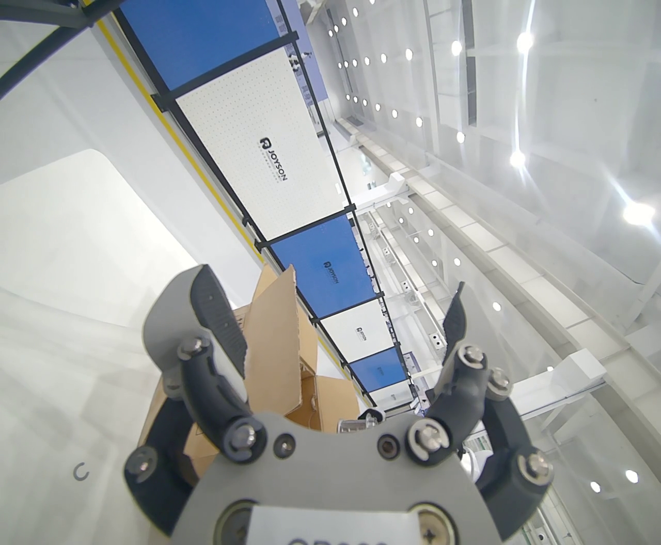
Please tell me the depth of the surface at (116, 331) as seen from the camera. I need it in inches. Roughly 13.9 inches.
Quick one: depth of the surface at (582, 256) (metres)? 3.914 metres.
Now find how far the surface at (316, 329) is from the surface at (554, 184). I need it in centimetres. About 450.0 centimetres apart.
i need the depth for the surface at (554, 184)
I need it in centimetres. Roughly 374.6 centimetres.
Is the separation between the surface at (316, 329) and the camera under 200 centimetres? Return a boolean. false
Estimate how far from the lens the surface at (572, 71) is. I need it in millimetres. 2633 millimetres from the camera.
